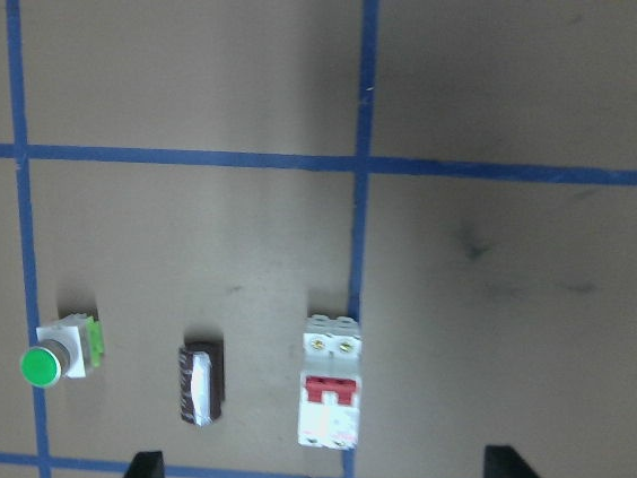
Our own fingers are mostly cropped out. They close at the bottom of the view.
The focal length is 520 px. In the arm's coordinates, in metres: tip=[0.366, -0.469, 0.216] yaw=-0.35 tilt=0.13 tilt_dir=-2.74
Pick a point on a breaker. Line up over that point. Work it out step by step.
Breaker: at (329, 409)
Going straight down, the gripper lands at: (324, 297)
Error right in the picture ≈ 0.004 m
Error up in the picture ≈ -0.061 m
Picture right, in the arm's axes = (cos(yaw), sin(yaw)) = (cos(-0.35), sin(-0.35)) = (0.939, -0.343)
Picture up, in the arm's axes = (-sin(yaw), cos(yaw)) = (0.343, 0.939)
Move = error right · picture right + error up · picture up = 0.004 · (0.939, -0.343) + (-0.061) · (0.343, 0.939) = (-0.017, -0.059) m
Goal = tip + move = (0.366, -0.469) + (-0.017, -0.059) = (0.349, -0.528) m
Length of the move = √((-0.017)² + (-0.059)²) = 0.061 m
Lined up to begin with (within 0.02 m)? 0.061 ≥ 0.02, so no
